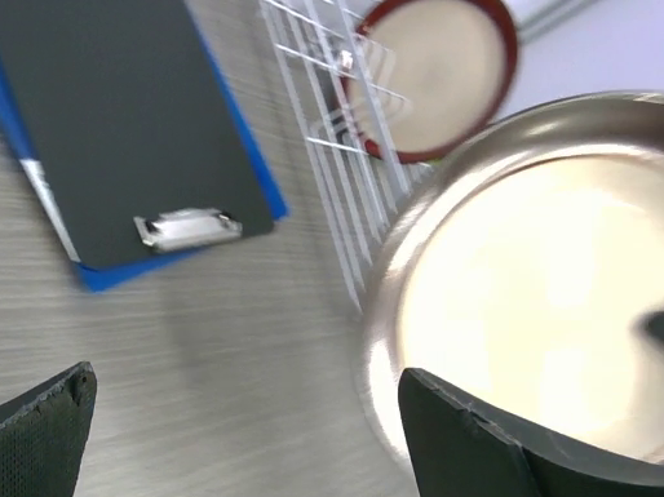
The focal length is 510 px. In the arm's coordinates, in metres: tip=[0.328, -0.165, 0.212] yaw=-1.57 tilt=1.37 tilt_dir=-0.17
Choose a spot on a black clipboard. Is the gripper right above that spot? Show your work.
Black clipboard: pixel (119, 116)
Where the gripper would land: (25, 455)
Gap right in the image ~ 0.016 m
Gap up in the image ~ 0.251 m
Image right, in the arm's axes = (cos(yaw), sin(yaw)) = (cos(-1.57), sin(-1.57)) = (0.001, -1.000)
Image up, in the arm's axes = (-sin(yaw), cos(yaw)) = (1.000, 0.001)
Move = gap right * image right + gap up * image up = 0.016 * (0.001, -1.000) + 0.251 * (1.000, 0.001) = (0.251, -0.016) m
Goal = tip + move = (0.328, -0.165) + (0.251, -0.016) = (0.579, -0.181) m
Distance to move = sqrt(0.251**2 + (-0.016)**2) = 0.252 m
Lined up (within 0.02 m)? 0.252 >= 0.02, so no
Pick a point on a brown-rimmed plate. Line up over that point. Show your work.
Brown-rimmed plate: pixel (521, 271)
Where the gripper would land: (25, 455)
Gap right in the image ~ 0.158 m
Gap up in the image ~ 0.081 m
Image right, in the arm's axes = (cos(yaw), sin(yaw)) = (cos(-1.57), sin(-1.57)) = (0.001, -1.000)
Image up, in the arm's axes = (-sin(yaw), cos(yaw)) = (1.000, 0.001)
Move = gap right * image right + gap up * image up = 0.158 * (0.001, -1.000) + 0.081 * (1.000, 0.001) = (0.081, -0.158) m
Goal = tip + move = (0.328, -0.165) + (0.081, -0.158) = (0.409, -0.323) m
Distance to move = sqrt(0.081**2 + (-0.158)**2) = 0.178 m
Lined up before moving (within 0.02 m)? 0.178 >= 0.02, so no
